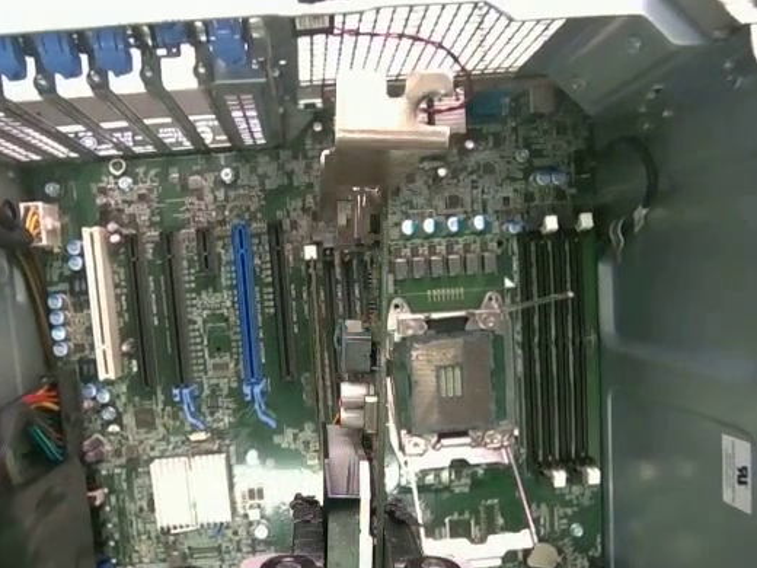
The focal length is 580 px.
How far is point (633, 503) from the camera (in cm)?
31.7
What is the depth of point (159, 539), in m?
0.346
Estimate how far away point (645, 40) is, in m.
0.208
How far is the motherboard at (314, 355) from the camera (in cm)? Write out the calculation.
Real size ≈ 30.5 cm
Opposite edges: (79, 373), (596, 335)
Size in the image = sqrt((596 - 79)^2 + (373 - 335)^2) = 518 px
Distance from the camera = focal length * real size / size in the image = 580 * 30.5 / 518 = 34.2 cm
